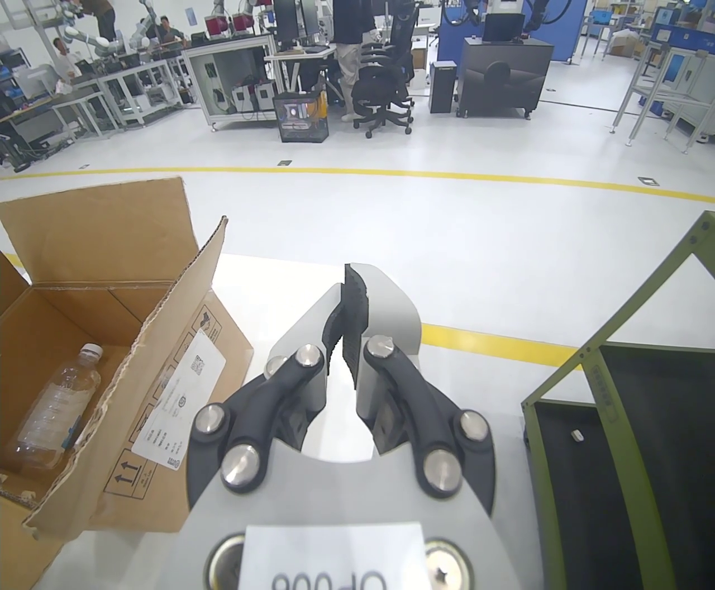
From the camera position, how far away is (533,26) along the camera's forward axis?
2477mm

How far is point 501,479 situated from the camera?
753mm

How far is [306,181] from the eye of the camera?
2207 mm

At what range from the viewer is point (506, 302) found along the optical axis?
1213mm

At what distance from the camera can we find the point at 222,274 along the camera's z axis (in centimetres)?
56.2

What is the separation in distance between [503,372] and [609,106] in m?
3.966

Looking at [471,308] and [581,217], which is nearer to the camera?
[471,308]

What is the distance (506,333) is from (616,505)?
24.98 inches

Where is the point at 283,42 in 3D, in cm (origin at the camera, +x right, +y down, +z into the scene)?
(-56.7, -205.9, 218.9)

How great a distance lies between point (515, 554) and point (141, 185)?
111.3 cm

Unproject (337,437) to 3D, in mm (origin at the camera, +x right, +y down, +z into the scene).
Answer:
(-15, 197, 332)

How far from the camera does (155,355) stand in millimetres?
196

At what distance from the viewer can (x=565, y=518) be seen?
0.566m

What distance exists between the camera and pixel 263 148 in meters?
2.805

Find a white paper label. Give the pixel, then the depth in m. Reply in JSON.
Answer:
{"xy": [179, 408], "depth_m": 0.272}

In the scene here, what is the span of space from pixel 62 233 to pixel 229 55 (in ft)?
12.848

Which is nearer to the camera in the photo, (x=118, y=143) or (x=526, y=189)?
(x=526, y=189)

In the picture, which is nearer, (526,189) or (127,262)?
(127,262)
